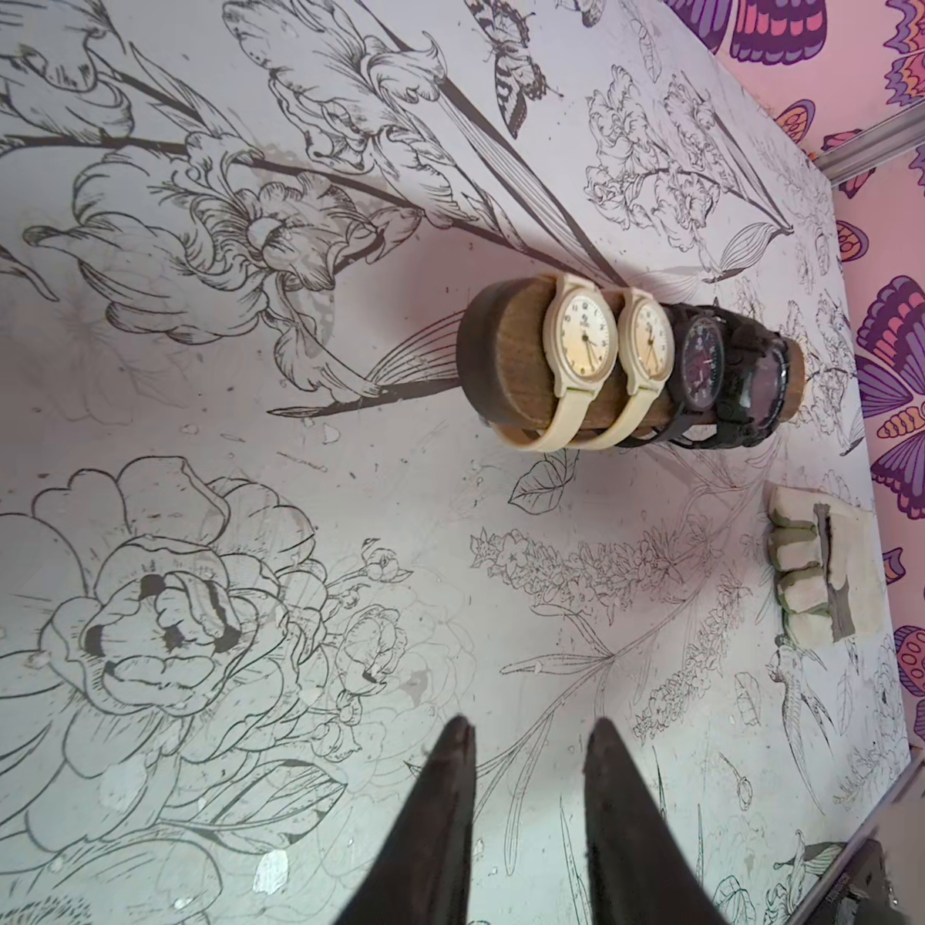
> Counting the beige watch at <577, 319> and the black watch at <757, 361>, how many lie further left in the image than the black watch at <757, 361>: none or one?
One
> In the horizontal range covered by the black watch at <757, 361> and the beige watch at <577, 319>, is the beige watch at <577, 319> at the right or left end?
Left
